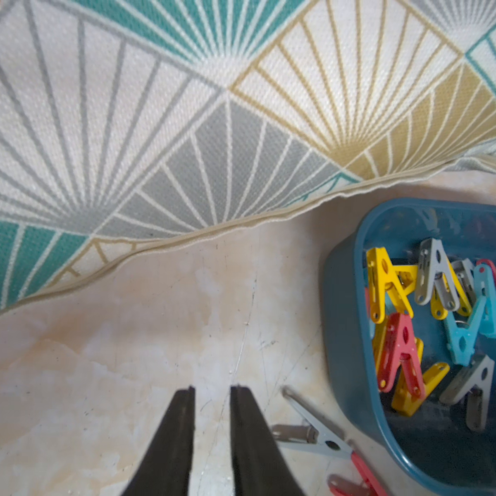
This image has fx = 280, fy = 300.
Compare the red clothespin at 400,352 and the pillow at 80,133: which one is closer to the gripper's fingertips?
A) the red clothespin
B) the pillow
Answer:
B) the pillow
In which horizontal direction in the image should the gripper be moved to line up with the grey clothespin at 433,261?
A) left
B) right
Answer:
B) right
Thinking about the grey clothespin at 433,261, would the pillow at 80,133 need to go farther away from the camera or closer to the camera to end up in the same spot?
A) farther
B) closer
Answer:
A) farther
